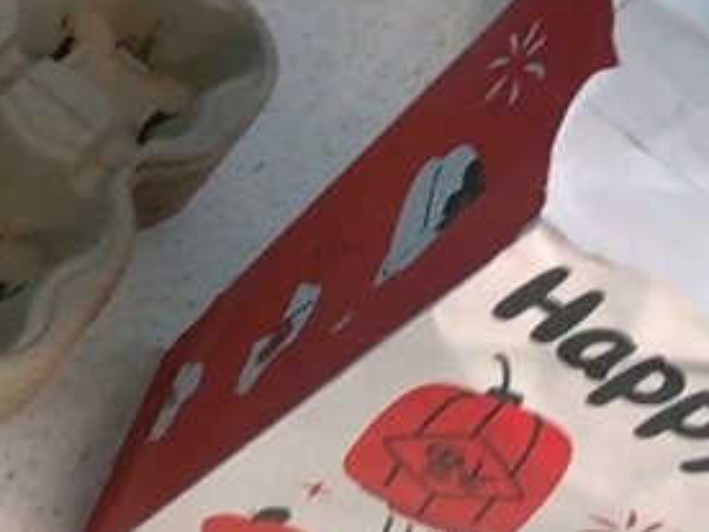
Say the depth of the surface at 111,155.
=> 34.5 centimeters
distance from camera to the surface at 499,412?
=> 21.0 centimeters
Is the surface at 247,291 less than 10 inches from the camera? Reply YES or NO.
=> NO
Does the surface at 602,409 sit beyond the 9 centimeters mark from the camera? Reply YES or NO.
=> YES
